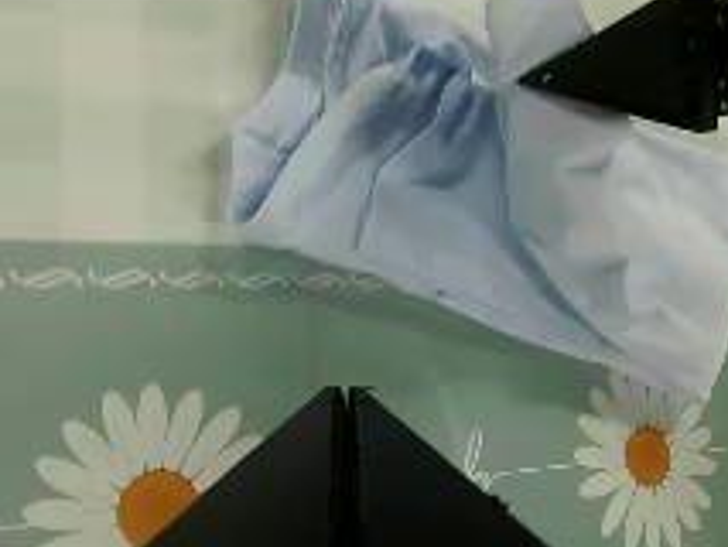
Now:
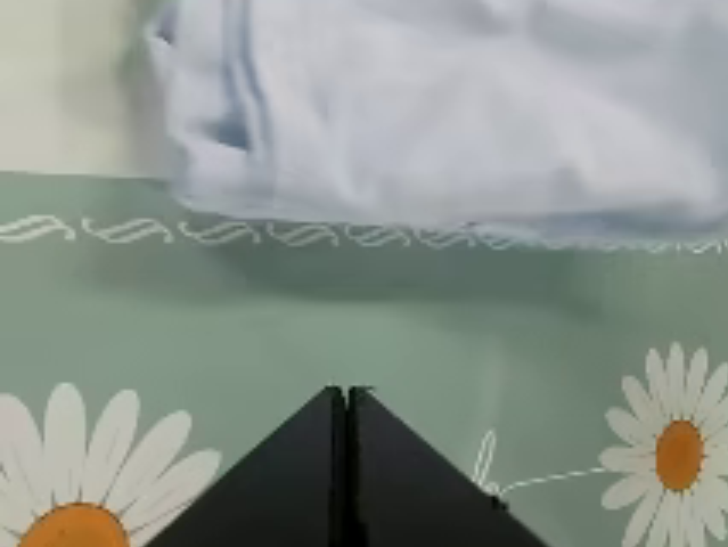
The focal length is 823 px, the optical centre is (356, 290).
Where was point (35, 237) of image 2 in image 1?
[130, 283]
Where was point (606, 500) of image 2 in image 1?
[583, 491]
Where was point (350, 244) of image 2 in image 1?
[354, 288]
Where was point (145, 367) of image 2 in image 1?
[207, 374]
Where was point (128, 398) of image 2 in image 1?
[194, 396]
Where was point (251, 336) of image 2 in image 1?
[283, 353]
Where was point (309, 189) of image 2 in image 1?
[322, 247]
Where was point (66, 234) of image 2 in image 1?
[150, 282]
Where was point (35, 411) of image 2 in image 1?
[131, 403]
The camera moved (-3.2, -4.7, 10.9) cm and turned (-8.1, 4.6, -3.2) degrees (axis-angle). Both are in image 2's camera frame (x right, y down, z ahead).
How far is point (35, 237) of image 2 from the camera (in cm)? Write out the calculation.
Match in image 1: (130, 283)
Lens distortion: small
Without the rotation = (130, 283) rotated by (8.1, -4.6, 3.2) degrees = (58, 149)
Parallax in y = 149 - 237 = -88 px
Pixels from centre = 149 - 290 = -141 px
Depth = (focal length · move down - pixels from centre · move ahead) / parallax = (823 · (-4.7) - (-141) · 10.9) / (-88) = (-3868.1 - (-1536.9)) / (-88) = -2331.2 / (-88) = 26.5 cm
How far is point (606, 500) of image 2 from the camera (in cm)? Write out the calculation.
Match in image 1: (583, 491)
Lens distortion: small
Without the rotation = (583, 491) rotated by (8.1, -4.6, 3.2) degrees = (501, 379)
Parallax in y = 379 - 500 = -121 px
Pixels from centre = 379 - 290 = 89 px
Depth = (focal length · move down - pixels from centre · move ahead) / parallax = (823 · (-4.7) - 89 · 10.9) / (-121) = (-3868.1 - 970.1) / (-121) = -4838.2 / (-121) = 40.0 cm
